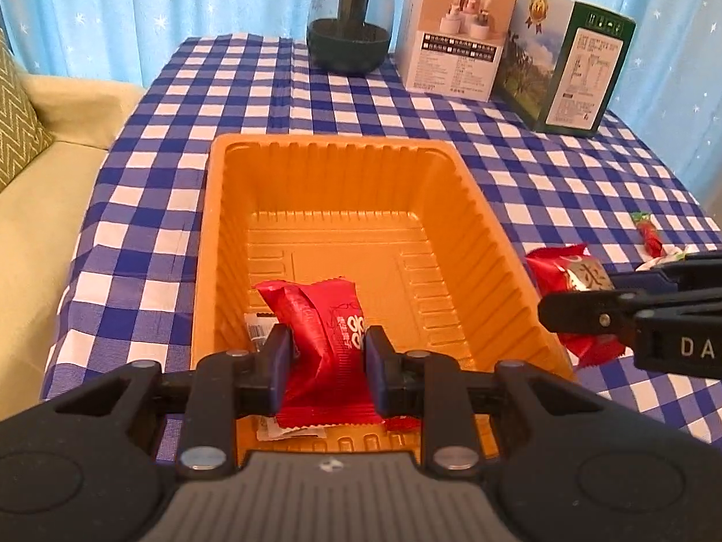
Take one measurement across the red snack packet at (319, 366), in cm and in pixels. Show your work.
Real span: about 5.2 cm
Opposite edges: (307, 285), (329, 424)
Apparent span = sqrt((329 - 307)^2 + (424 - 285)^2) = 141 px
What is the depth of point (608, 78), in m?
0.504
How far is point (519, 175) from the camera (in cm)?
47.0
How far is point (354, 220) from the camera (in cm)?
38.5
